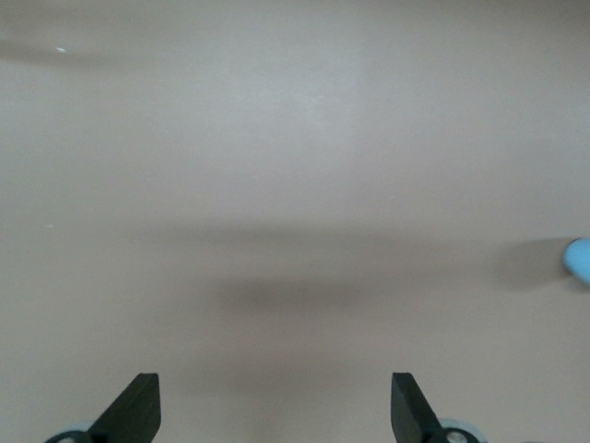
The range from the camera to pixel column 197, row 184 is 22.5in.
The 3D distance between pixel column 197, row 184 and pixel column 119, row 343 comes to 11.2in.
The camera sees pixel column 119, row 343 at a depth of 24.3in.
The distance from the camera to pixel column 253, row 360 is 24.6in.
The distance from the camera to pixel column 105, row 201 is 22.5in.
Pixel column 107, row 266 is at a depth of 23.3in.
